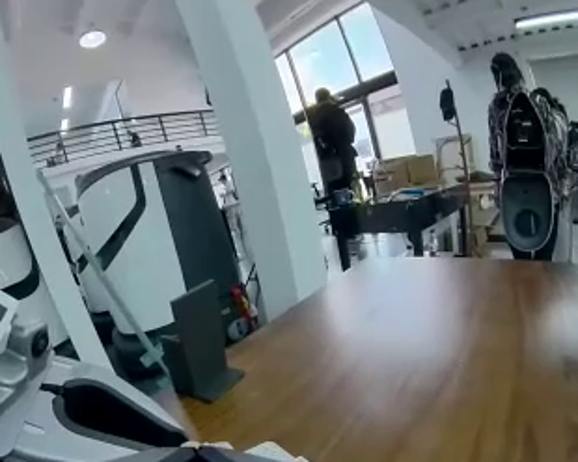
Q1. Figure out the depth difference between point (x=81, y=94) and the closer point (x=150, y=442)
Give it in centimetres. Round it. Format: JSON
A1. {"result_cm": 480}

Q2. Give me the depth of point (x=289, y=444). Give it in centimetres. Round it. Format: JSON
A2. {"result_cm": 25}

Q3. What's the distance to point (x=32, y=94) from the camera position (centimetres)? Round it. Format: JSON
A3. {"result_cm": 416}

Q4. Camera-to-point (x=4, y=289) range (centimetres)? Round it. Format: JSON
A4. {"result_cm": 95}

